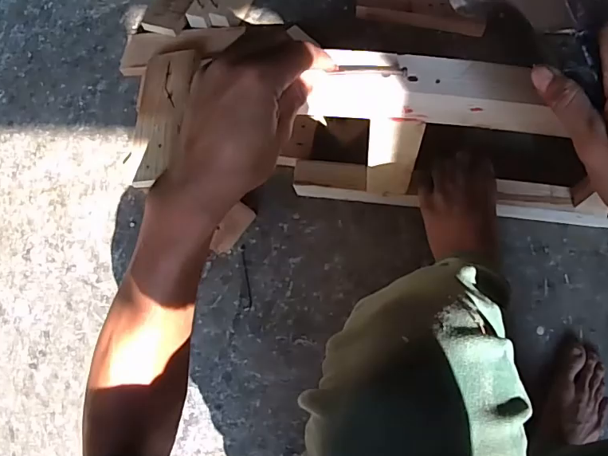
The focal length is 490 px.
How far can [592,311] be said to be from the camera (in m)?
0.571

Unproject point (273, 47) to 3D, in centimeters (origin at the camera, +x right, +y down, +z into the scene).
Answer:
(-2.0, -11.3, 29.4)

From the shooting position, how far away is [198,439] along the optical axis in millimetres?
584

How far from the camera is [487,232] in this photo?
0.536m

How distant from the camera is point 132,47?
2.410ft

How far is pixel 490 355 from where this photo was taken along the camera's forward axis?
0.193m

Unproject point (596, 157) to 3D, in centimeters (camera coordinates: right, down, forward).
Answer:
(16.0, -3.8, 23.2)

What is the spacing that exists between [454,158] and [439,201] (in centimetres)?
6.1

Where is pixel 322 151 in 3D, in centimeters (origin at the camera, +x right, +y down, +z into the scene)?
(2.5, -10.1, 64.2)

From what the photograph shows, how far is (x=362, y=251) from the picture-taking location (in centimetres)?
62.8

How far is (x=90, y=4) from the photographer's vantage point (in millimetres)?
816

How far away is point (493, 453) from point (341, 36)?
66.9 centimetres

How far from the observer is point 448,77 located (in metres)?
0.350

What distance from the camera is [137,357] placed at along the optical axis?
31.1 cm
